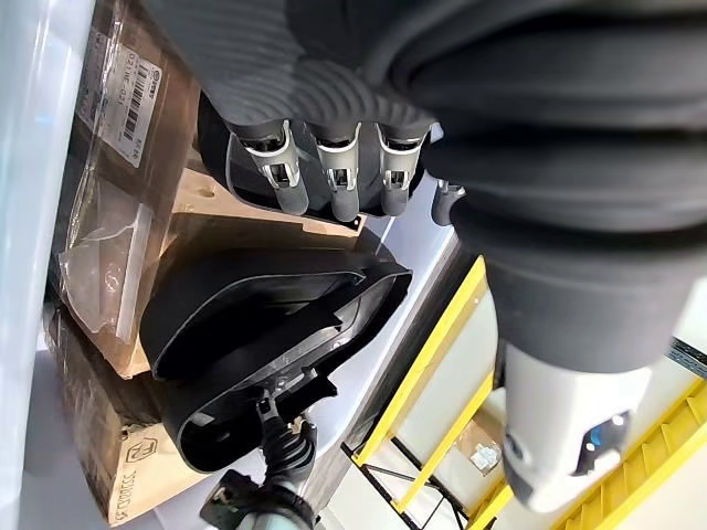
Tell me the distance from the viewpoint to point (479, 241).
A. 14.0cm B. 6.5cm
Answer:
B. 6.5cm
Guess how far point (51, 140) is from the lens.
A. 14.4cm B. 10.0cm
Answer:
A. 14.4cm
Could you estimate how far point (130, 337) is from the camera?
A. 33.4cm B. 52.6cm
Answer:
A. 33.4cm
Distance of point (51, 119) from the lens?
A. 35.7cm B. 22.4cm C. 14.0cm D. 8.8cm
Answer:
C. 14.0cm
Where along the depth axis is point (178, 151), counting from the camera?
A. 13.2cm B. 3.2cm C. 6.5cm D. 26.7cm
Answer:
D. 26.7cm
Find the distance between point (134, 328) and the camera.
A. 12.3cm B. 7.5cm C. 32.8cm D. 20.1cm
Answer:
C. 32.8cm
